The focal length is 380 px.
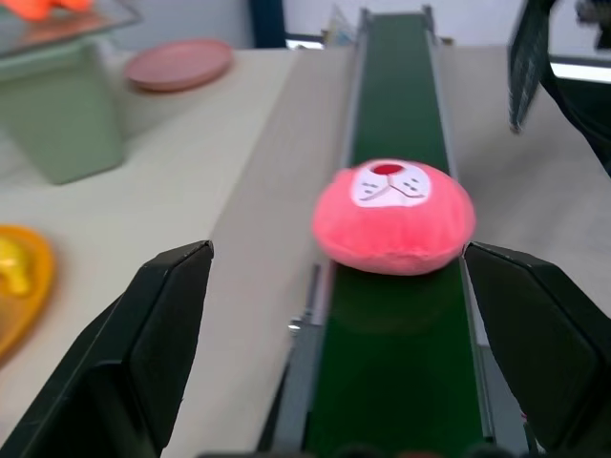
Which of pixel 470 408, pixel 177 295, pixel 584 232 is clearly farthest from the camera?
pixel 584 232

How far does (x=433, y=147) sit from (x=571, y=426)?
0.919 ft

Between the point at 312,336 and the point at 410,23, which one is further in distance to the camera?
the point at 410,23

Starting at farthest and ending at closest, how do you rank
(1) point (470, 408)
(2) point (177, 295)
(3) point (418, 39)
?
1. (3) point (418, 39)
2. (1) point (470, 408)
3. (2) point (177, 295)

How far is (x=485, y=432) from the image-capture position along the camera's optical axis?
16.5 cm

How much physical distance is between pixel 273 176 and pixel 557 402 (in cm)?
37.8

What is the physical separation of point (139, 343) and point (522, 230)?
0.347 meters

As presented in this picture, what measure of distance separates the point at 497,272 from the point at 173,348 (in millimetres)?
72

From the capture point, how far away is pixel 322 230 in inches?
8.46

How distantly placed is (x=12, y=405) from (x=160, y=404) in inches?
10.89

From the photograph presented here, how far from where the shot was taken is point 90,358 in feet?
0.190

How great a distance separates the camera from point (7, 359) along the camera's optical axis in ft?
0.933

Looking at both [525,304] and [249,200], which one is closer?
[525,304]

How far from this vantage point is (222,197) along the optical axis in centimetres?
40.5

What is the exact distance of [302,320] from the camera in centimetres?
21.6

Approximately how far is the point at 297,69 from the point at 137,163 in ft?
1.042

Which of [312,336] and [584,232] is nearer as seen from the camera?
[312,336]

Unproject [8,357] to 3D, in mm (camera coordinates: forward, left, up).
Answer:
(286, 229, -98)

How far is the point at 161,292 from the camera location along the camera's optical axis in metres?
0.069

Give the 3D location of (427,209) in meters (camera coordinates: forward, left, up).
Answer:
(0.198, -0.064, 0.011)

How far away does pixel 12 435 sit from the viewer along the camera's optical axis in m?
0.051

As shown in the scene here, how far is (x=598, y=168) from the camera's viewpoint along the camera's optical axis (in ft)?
1.244

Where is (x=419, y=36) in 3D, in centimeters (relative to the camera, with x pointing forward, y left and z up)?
(49.4, -15.1, 25.8)
